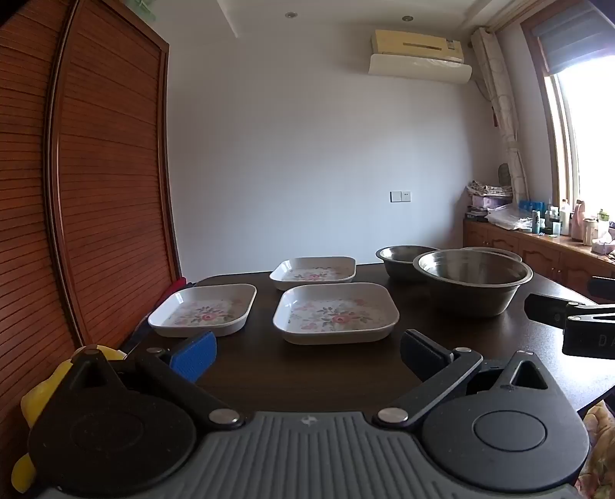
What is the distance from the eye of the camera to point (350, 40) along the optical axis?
5.806ft

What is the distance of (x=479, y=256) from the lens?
401 mm

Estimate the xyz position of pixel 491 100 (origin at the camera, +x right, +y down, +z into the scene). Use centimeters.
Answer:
(142.8, -130.8, 164.6)

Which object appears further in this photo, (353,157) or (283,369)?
(353,157)

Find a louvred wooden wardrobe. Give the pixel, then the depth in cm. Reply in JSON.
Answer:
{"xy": [108, 173], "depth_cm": 78.5}

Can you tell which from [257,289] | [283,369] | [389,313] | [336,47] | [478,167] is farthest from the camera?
[478,167]

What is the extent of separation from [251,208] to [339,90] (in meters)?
1.160

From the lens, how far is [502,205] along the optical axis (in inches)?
71.39

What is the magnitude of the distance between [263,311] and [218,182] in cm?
195.2

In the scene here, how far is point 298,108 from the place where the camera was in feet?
6.389

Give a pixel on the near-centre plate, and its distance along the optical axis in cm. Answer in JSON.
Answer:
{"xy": [335, 312], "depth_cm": 39.0}

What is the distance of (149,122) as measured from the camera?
3.357 feet

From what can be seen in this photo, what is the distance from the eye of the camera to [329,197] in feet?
6.955

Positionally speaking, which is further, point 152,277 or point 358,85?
point 358,85

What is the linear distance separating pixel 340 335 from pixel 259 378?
0.096 meters

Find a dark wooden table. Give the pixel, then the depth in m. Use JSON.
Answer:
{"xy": [481, 338], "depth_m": 0.283}

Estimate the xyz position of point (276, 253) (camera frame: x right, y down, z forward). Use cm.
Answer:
(-26.1, -10.2, 223.5)

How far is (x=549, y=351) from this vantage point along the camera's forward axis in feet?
0.740

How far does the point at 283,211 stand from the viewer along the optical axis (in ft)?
7.060

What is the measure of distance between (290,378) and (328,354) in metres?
0.055
